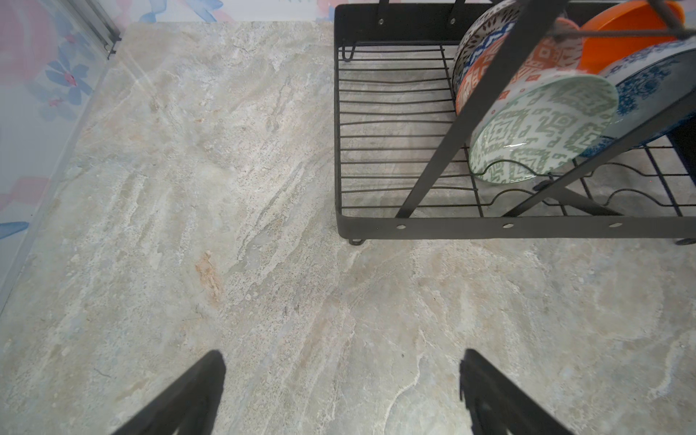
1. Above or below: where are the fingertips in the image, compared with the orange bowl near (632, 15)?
Below
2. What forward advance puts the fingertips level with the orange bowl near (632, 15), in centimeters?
26.2
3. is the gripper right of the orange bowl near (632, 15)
Nope
